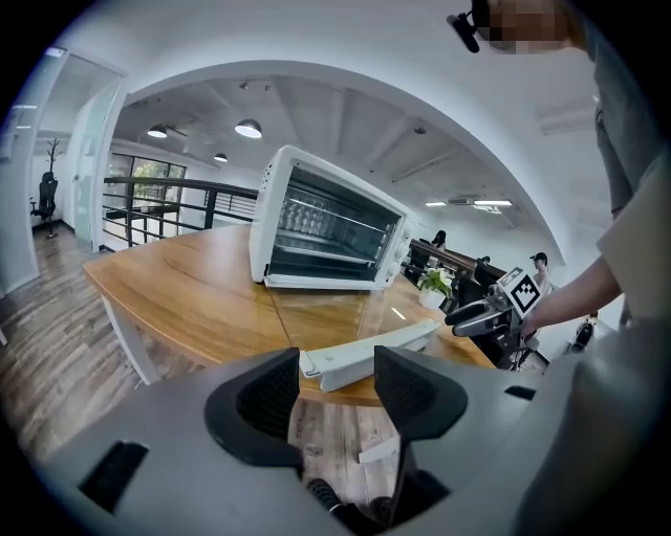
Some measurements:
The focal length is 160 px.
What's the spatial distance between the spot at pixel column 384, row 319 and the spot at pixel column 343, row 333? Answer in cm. 13.3
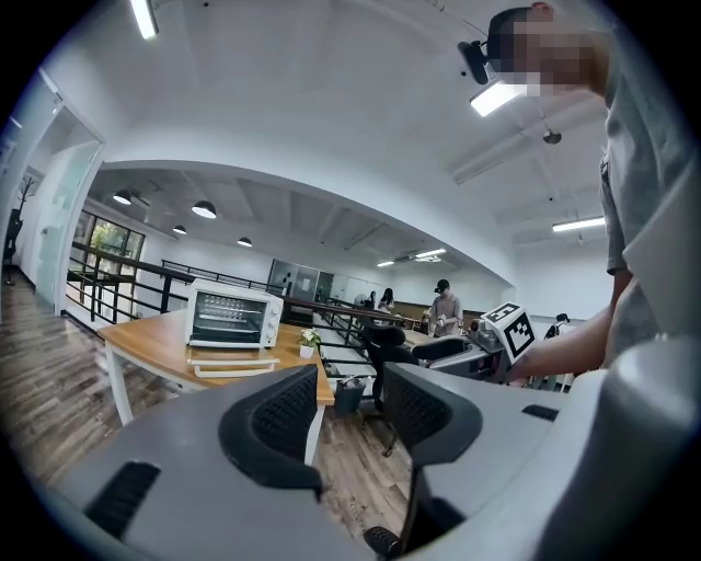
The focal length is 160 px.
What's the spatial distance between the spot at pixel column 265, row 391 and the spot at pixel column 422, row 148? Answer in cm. 315.9
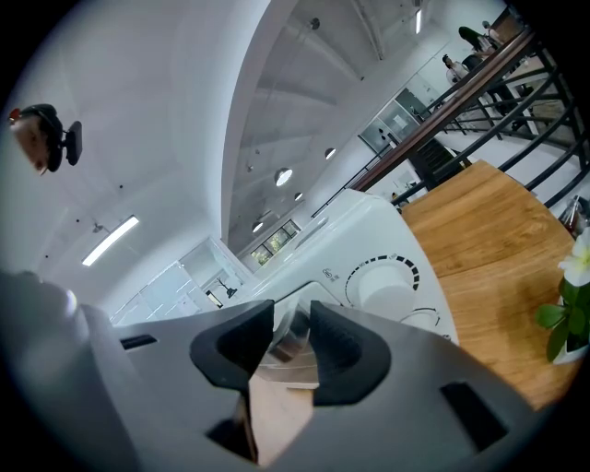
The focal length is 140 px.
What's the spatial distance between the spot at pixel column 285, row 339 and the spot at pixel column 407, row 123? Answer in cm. 645.8
